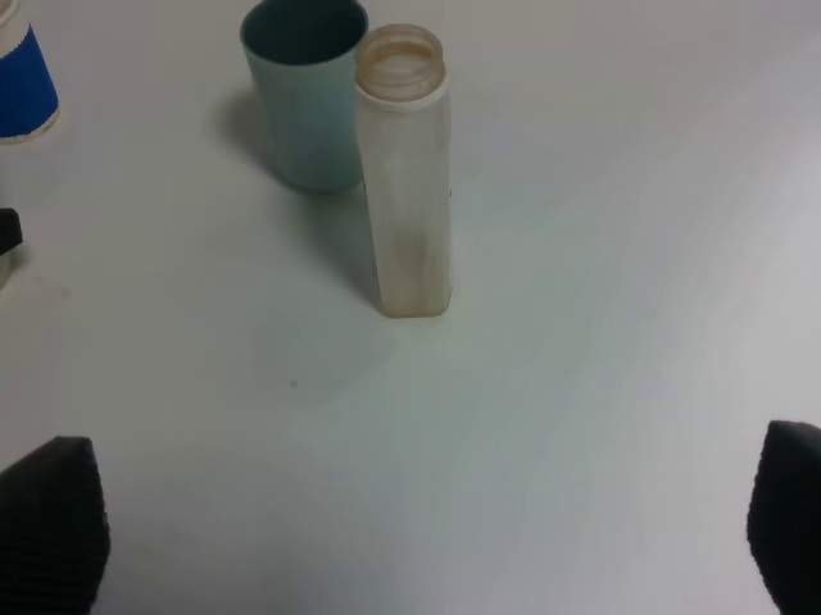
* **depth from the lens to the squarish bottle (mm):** 334
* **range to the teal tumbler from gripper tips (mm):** 326
